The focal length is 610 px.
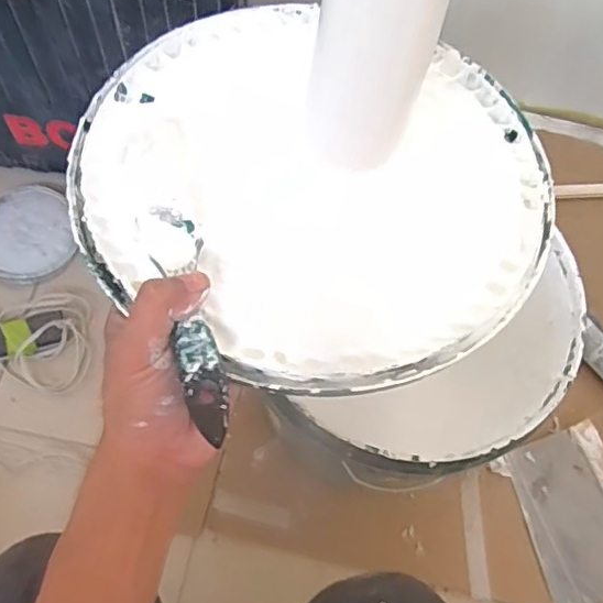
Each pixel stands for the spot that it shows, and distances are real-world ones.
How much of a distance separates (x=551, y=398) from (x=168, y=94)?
392 millimetres

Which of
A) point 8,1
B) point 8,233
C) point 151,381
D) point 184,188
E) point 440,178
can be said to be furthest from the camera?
point 8,233

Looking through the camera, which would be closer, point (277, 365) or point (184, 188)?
point (277, 365)

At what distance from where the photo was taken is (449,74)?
1.500 feet

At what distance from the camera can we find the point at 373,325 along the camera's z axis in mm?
358

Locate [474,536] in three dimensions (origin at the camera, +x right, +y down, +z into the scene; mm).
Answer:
(226, 307, 785)

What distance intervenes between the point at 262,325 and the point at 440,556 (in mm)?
564

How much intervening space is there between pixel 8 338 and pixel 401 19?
70.5 centimetres

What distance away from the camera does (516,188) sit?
0.406 meters

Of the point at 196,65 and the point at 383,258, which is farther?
the point at 196,65

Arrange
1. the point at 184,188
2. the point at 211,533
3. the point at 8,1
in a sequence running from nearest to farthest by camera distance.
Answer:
1. the point at 184,188
2. the point at 8,1
3. the point at 211,533

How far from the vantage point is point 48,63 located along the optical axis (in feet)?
2.364

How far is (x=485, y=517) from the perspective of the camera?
2.616 feet

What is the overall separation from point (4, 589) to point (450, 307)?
31.9 cm

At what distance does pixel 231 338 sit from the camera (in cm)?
33.6

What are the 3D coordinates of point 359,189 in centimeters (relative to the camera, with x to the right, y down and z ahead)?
(3.8, -7.4, 41.2)

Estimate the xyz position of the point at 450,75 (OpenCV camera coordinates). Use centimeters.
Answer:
(10.9, -16.4, 45.7)

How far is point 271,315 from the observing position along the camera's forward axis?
0.350m

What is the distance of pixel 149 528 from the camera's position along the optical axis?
32.8 centimetres

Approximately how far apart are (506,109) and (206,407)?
303 mm

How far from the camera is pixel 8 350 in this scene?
817 millimetres

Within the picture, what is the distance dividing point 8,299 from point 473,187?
0.699 meters

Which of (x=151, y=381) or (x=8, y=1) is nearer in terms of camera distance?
(x=151, y=381)
